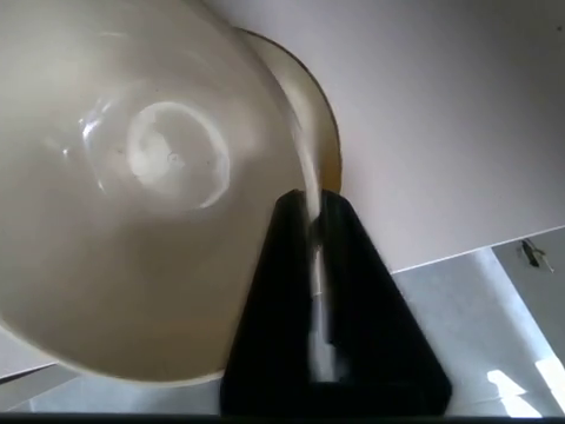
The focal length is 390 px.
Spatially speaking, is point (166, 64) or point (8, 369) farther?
point (8, 369)

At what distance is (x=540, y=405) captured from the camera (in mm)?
509

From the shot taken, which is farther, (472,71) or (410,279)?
(410,279)

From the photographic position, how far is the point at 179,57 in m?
0.153

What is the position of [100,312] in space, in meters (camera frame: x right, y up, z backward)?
(-0.079, -0.043, -0.166)

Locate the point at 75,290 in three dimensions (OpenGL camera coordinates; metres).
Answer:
(-0.090, -0.034, -0.167)

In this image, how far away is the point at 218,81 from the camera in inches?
6.20

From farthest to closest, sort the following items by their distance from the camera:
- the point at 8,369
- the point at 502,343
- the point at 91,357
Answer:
1. the point at 502,343
2. the point at 8,369
3. the point at 91,357

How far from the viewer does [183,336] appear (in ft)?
0.526

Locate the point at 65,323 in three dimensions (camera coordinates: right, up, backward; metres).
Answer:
(-0.089, -0.046, -0.157)

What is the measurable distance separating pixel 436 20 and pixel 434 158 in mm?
66

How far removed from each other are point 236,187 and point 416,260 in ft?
0.299

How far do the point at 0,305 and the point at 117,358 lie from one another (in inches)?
1.92

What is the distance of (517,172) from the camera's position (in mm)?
171

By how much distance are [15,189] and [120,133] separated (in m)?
0.050

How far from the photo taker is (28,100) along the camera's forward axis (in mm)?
161

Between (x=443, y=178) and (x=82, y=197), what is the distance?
0.170 metres

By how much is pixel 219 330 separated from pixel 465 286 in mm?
485

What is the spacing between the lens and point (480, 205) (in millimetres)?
174

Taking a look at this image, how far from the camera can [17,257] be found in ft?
0.526

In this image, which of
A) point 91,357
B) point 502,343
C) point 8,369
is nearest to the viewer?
point 91,357

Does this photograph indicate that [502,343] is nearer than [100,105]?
No

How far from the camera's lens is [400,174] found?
185mm
